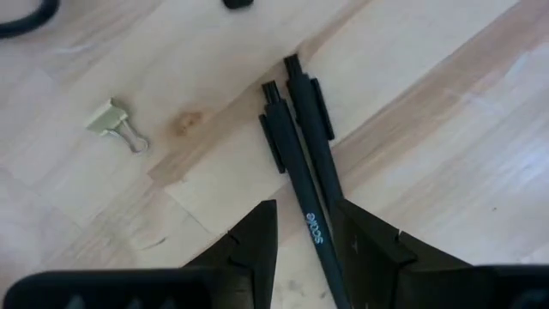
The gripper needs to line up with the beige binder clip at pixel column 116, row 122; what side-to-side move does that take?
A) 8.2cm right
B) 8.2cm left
B
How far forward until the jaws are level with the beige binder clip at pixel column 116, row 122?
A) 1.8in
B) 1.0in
B
